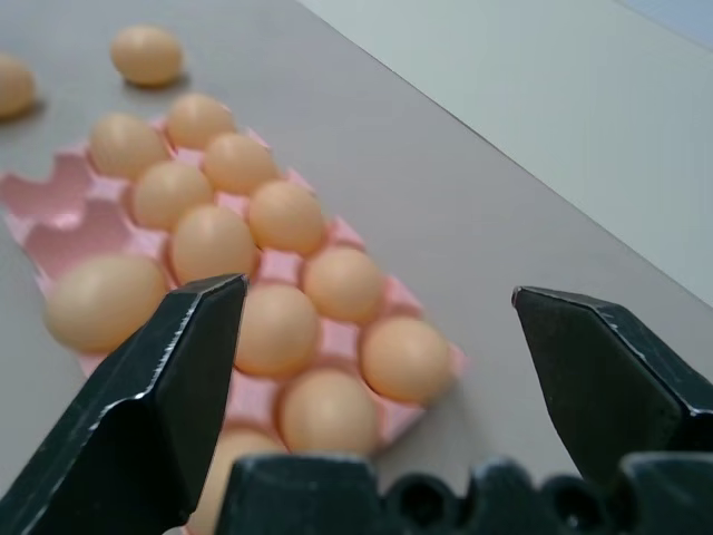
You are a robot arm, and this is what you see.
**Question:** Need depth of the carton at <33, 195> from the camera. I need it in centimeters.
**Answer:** 24.4

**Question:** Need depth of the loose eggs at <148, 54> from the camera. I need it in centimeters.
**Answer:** 31.9

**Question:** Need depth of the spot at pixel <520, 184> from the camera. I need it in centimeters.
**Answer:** 33.3

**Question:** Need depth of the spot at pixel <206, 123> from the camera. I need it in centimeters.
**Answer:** 26.6

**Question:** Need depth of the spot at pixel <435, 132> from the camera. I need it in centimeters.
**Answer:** 35.8

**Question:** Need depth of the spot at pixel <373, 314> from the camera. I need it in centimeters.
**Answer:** 21.2

